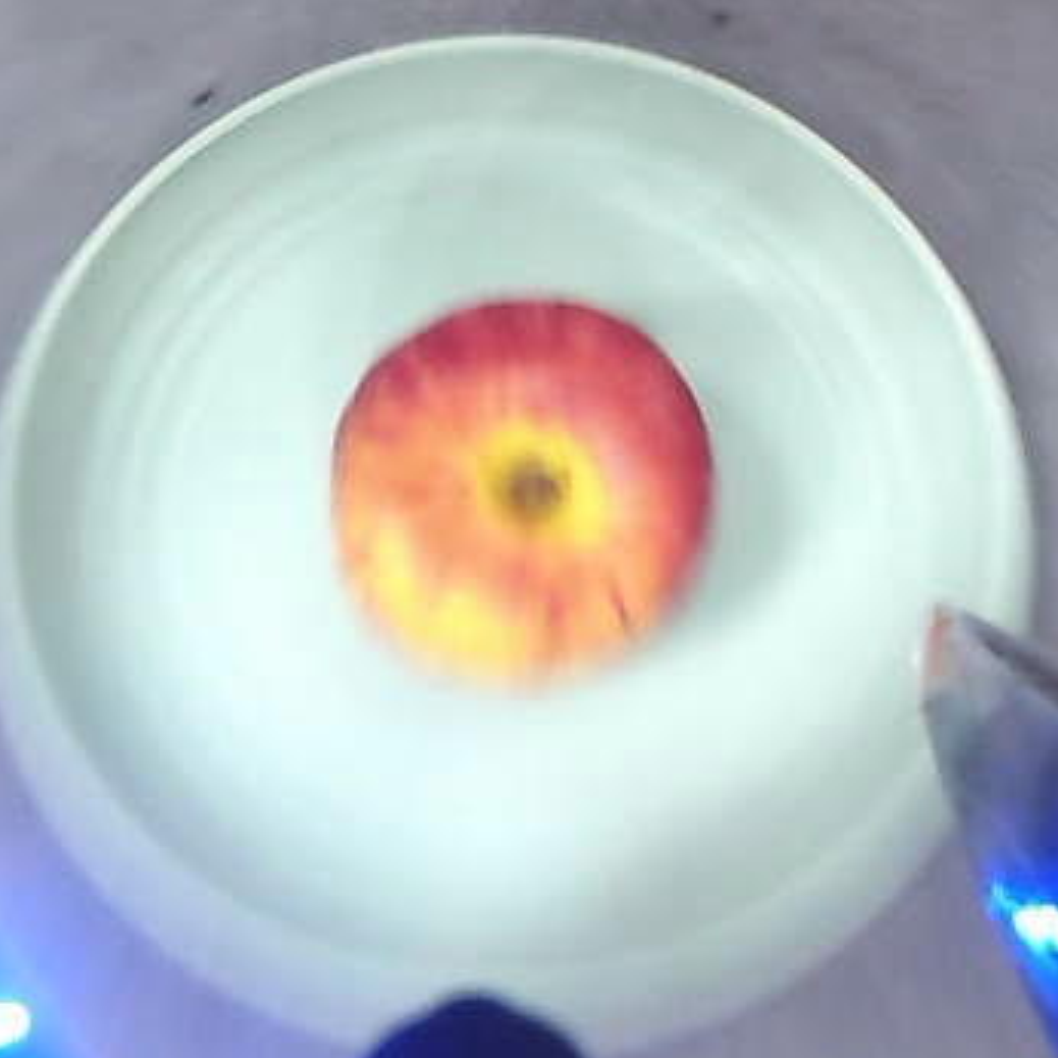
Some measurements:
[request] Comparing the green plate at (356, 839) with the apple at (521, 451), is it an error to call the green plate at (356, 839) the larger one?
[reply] No
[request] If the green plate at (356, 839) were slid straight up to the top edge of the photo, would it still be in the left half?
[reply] Yes
